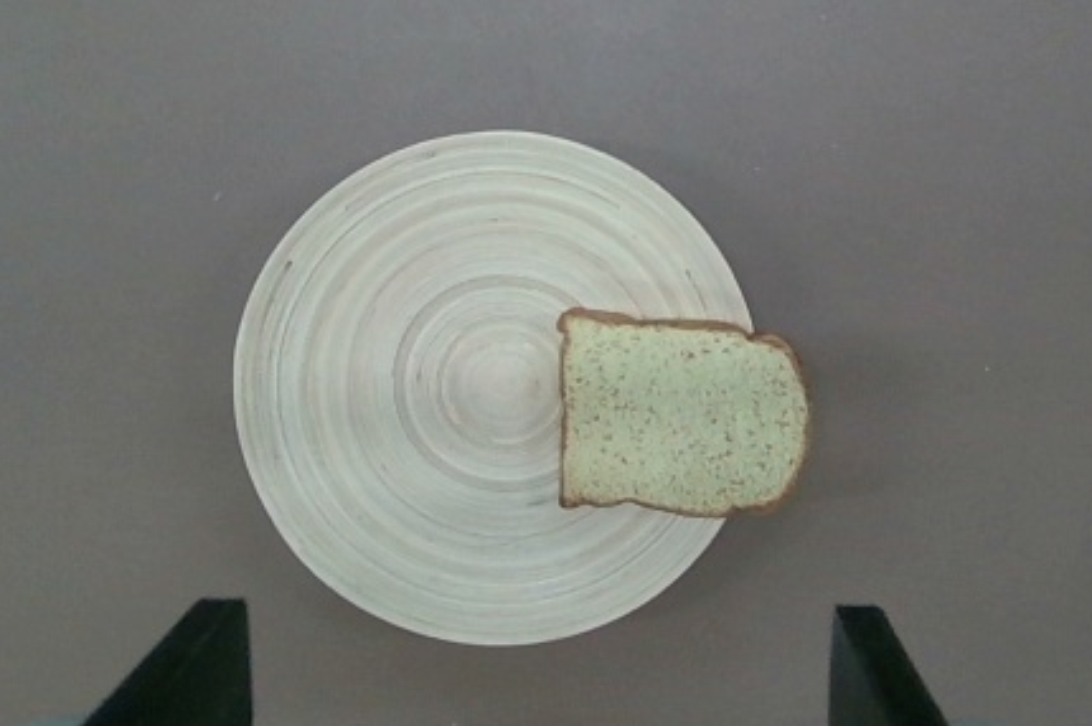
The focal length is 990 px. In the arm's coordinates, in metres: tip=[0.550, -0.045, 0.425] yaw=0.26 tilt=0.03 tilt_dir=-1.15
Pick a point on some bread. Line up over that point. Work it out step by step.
Bread: pixel (686, 412)
Where the gripper would land: (586, 274)
Offset right in the image ~ 0.055 m
Offset up in the image ~ -0.075 m
Image right, in the arm's axes = (cos(yaw), sin(yaw)) = (cos(0.26), sin(0.26)) = (0.966, 0.257)
Image up, in the arm's axes = (-sin(yaw), cos(yaw)) = (-0.257, 0.966)
Move = offset right * image right + offset up * image up = 0.055 * (0.966, 0.257) + (-0.075) * (-0.257, 0.966) = (0.072, -0.058) m
Target = tip + move = (0.550, -0.045) + (0.072, -0.058) = (0.622, -0.103) m
Distance to move = sqrt(0.072**2 + (-0.058)**2) = 0.092 m
Already lined up (within 0.02 m)? 0.092 >= 0.02, so no
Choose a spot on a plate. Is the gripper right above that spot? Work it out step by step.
Plate: pixel (399, 341)
Where the gripper would land: (586, 274)
Offset right in the image ~ -0.111 m
Offset up in the image ~ -0.039 m
Image right, in the arm's axes = (cos(yaw), sin(yaw)) = (cos(0.26), sin(0.26)) = (0.966, 0.257)
Image up, in the arm's axes = (-sin(yaw), cos(yaw)) = (-0.257, 0.966)
Move = offset right * image right + offset up * image up = -0.111 * (0.966, 0.257) + (-0.039) * (-0.257, 0.966) = (-0.097, -0.066) m
Target = tip + move = (0.550, -0.045) + (-0.097, -0.066) = (0.453, -0.111) m
Distance to move = sqrt((-0.097)**2 + (-0.066)**2) = 0.117 m
Lined up (within 0.02 m)? 0.117 >= 0.02, so no
